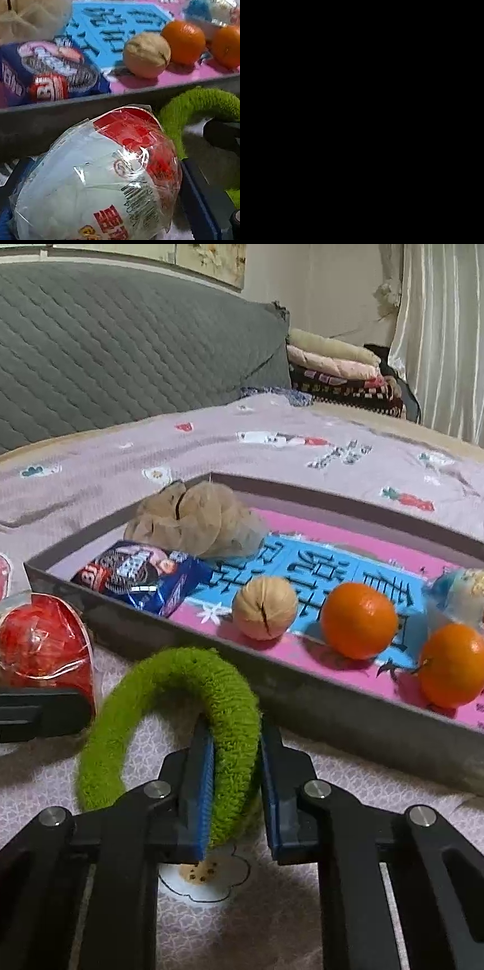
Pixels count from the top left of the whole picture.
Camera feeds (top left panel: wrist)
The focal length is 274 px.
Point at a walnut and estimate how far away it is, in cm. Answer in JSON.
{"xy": [145, 55], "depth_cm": 18.0}
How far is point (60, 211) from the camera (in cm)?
7.5
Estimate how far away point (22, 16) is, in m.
0.177
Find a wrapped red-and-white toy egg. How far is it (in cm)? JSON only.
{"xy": [101, 187], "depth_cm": 7.8}
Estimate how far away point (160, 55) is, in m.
0.182
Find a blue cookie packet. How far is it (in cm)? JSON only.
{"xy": [47, 76], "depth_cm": 13.1}
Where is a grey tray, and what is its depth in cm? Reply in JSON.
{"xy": [8, 129], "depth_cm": 11.8}
